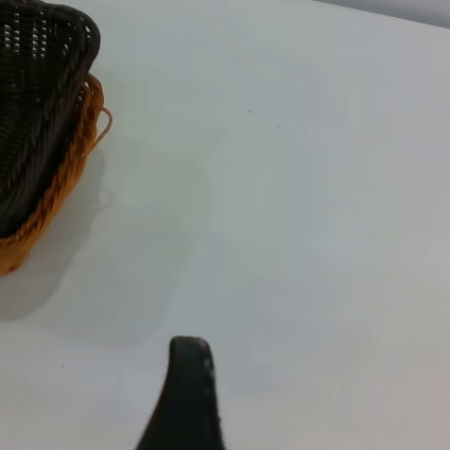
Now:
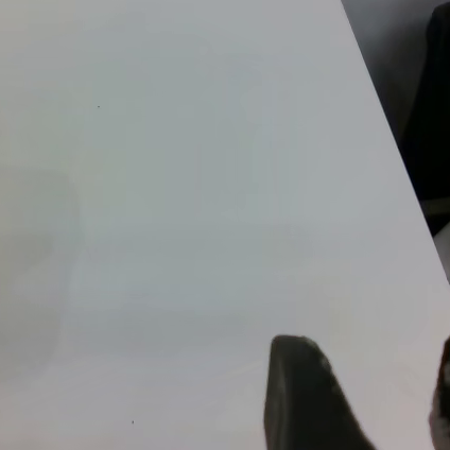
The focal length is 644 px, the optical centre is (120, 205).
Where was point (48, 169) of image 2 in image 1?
[191, 159]
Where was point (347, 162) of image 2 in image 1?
out of view
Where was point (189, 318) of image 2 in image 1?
[296, 341]
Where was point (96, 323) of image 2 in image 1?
[204, 316]
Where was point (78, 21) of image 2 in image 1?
[253, 27]
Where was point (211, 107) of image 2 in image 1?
[368, 143]
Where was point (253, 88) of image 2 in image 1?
[415, 135]
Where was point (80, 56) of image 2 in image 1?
[247, 60]
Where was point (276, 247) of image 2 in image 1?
[402, 298]
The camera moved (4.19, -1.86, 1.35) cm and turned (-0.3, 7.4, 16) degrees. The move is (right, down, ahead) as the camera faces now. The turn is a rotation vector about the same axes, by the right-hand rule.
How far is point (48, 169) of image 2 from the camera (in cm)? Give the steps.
In image 1: (191, 159)
Lens distortion: small
With the camera's turn undone = (191, 159) rotated by (0.3, -7.4, -16) degrees = (93, 150)
Disparity in x = 93 - 48 = 45 px
Pixels from centre = 93 - 120 = -27 px
Depth = (focal length * move right - pixels from centre * move ahead) / disparity = (644 * 4.19 - (-27) * 1.35) / 45 = (2698.36 - (-36.45)) / 45 = 2734.81 / 45 = 60.8 cm
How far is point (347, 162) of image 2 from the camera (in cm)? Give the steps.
In image 1: out of view, so can't triangulate
Estimated depth ~ 60.3 cm
